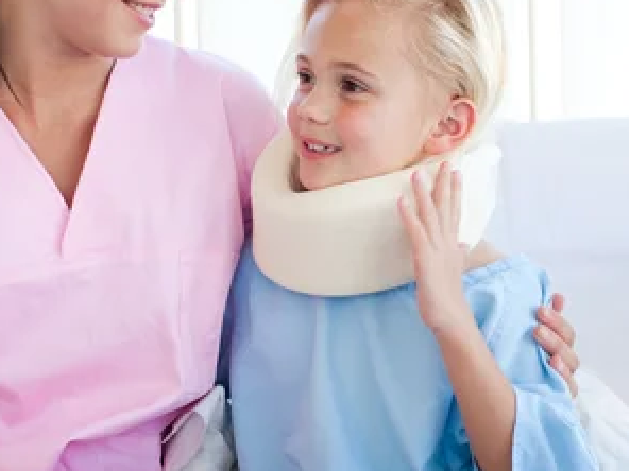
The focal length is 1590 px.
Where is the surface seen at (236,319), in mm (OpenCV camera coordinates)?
(-85, 91, 1732)

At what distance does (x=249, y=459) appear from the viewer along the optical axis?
1.65 metres

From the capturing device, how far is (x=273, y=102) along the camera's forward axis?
183cm

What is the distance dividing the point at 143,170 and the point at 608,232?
0.83 m

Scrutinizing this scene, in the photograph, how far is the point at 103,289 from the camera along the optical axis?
1.65 metres

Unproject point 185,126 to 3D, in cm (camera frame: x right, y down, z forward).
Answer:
(-14, -12, 176)

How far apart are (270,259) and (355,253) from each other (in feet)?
0.33

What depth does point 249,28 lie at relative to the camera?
2.94m

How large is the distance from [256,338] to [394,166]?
24 cm

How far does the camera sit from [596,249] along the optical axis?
226 centimetres

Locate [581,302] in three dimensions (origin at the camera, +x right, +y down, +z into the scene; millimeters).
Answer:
(375, 94, 2243)

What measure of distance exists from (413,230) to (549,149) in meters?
0.82

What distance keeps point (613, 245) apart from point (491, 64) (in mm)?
673

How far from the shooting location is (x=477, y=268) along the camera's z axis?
1.65 meters

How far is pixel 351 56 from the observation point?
161 centimetres

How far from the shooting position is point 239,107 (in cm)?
181

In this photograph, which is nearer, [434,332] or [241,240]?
[434,332]

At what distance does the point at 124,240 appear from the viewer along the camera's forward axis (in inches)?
65.6

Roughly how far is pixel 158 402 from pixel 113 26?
0.39m

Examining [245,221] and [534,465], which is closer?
[534,465]
